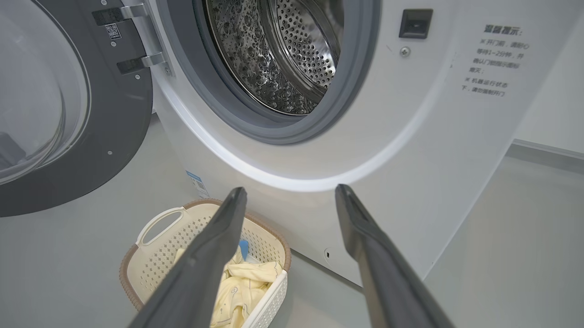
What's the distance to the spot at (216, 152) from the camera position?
Estimated at 17.2 inches.
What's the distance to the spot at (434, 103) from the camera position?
Estimated at 7.2 inches.
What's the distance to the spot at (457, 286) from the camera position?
Estimated at 17.2 inches.
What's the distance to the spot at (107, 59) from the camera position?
Estimated at 12.7 inches.
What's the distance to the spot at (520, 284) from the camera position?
Estimated at 16.7 inches.
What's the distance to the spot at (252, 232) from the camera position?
Estimated at 18.3 inches.
